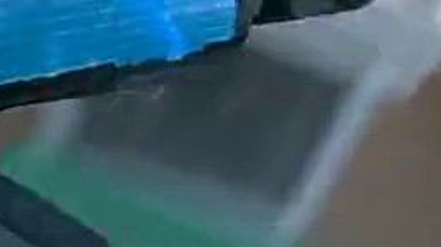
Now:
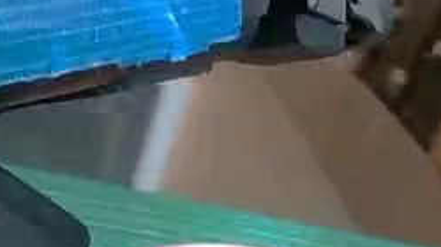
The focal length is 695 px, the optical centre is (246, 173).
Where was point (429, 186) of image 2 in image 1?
out of view
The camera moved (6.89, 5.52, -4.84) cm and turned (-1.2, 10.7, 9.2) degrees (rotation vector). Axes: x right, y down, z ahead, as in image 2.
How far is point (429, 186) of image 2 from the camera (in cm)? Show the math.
In image 1: out of view, so can't triangulate
Estimated depth ≈ 237.2 cm
